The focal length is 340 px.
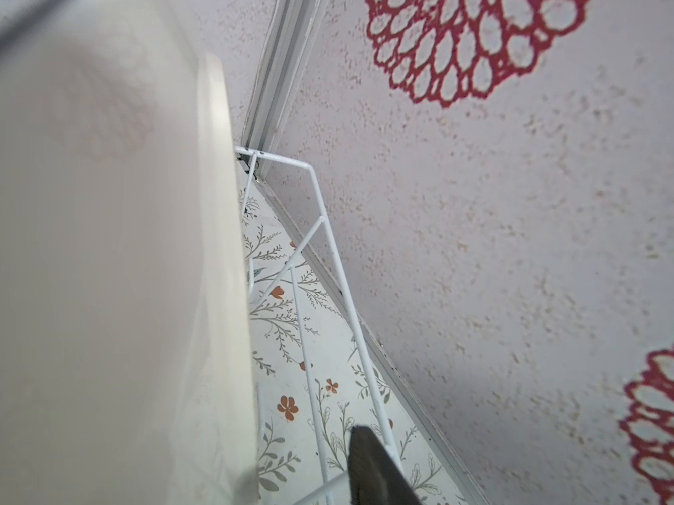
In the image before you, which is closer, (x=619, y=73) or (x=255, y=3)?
(x=619, y=73)

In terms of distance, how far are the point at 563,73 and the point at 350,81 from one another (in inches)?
8.01

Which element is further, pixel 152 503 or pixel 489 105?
pixel 489 105

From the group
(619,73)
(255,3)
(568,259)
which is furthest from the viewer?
(255,3)

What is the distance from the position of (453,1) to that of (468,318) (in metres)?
0.26

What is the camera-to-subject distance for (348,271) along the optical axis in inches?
17.18

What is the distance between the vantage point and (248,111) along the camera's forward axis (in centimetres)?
48.1

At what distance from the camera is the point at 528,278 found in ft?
0.98

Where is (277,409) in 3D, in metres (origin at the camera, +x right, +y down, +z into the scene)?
(-0.047, 0.112, 0.252)

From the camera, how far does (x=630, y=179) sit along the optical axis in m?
0.25

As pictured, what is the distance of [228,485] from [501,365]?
309 mm

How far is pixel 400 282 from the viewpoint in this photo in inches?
15.17

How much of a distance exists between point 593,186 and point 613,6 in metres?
0.10

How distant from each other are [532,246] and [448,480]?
185mm

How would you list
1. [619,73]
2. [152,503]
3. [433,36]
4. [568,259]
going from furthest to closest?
[433,36], [568,259], [619,73], [152,503]

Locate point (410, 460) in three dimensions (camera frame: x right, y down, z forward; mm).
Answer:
(55, 155, 278)

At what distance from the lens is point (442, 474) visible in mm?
284

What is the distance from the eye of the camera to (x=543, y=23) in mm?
266

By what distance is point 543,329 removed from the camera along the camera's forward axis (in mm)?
296

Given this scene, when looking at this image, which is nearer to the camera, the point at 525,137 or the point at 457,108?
the point at 525,137

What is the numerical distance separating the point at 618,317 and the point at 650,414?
2.45 inches

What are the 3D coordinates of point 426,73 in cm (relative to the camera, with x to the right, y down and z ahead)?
(8.0, -15.6, 33.0)

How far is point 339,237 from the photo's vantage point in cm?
44.0
